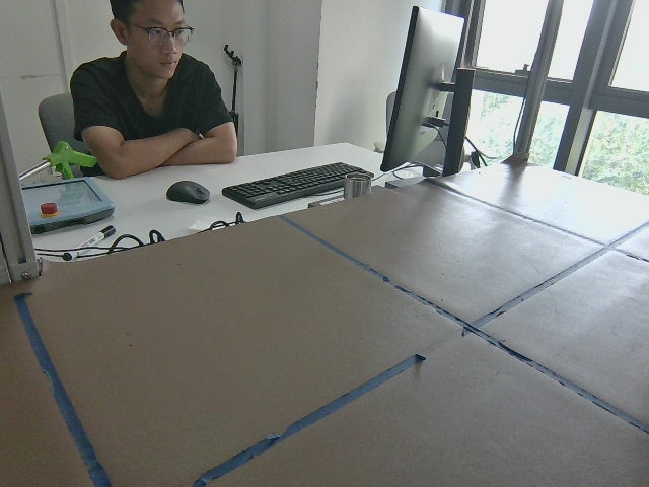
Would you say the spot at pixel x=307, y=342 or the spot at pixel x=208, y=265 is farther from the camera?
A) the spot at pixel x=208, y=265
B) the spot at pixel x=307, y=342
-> A) the spot at pixel x=208, y=265
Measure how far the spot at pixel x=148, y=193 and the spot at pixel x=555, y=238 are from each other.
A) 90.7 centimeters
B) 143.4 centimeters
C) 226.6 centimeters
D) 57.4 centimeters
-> A) 90.7 centimeters
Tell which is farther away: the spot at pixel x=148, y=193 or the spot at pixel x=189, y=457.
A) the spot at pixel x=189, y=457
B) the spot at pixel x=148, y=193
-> B) the spot at pixel x=148, y=193
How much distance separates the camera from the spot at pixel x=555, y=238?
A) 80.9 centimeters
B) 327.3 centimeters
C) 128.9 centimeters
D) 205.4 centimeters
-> A) 80.9 centimeters
